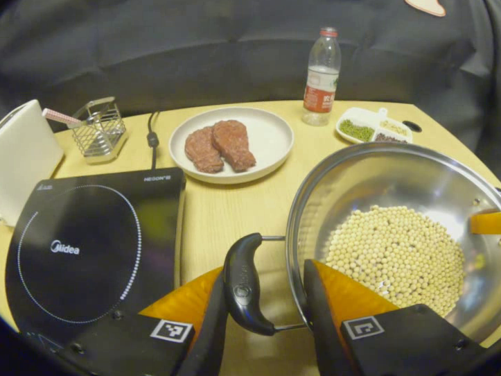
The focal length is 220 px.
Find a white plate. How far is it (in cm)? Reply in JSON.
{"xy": [270, 130], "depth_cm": 42.3}
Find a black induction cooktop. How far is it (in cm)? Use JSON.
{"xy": [91, 249], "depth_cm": 16.8}
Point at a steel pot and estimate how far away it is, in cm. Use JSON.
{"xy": [402, 180], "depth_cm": 24.2}
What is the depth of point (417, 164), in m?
0.230
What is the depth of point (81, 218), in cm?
19.6
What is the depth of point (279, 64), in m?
0.489
